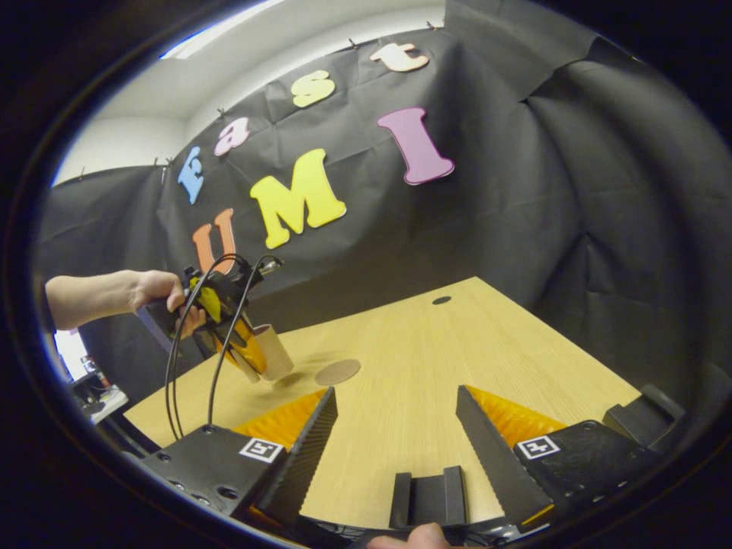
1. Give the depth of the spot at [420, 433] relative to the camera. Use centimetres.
In camera coordinates, the spot at [420, 433] has a depth of 17.7 cm.
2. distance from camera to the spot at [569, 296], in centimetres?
From the viewpoint of this photo, the spot at [569, 296] is 57.5 cm away.
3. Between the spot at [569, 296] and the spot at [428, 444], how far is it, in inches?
The spot at [428, 444] and the spot at [569, 296] sit about 28.6 in from each other.
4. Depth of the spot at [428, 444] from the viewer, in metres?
The spot at [428, 444] is at a depth of 0.157 m.
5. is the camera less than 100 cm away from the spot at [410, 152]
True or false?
True.
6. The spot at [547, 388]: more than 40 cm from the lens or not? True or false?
False.
